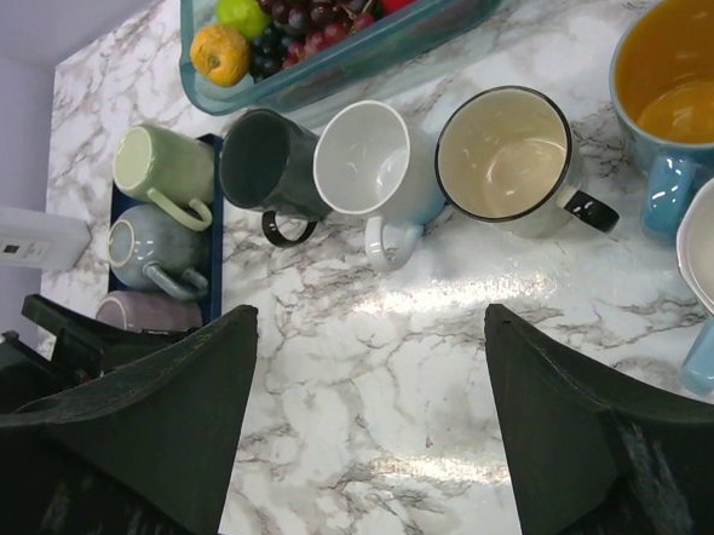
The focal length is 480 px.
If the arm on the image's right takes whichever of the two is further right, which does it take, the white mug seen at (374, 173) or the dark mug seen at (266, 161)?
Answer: the white mug
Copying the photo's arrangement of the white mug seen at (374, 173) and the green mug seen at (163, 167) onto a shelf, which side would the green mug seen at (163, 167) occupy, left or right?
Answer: left
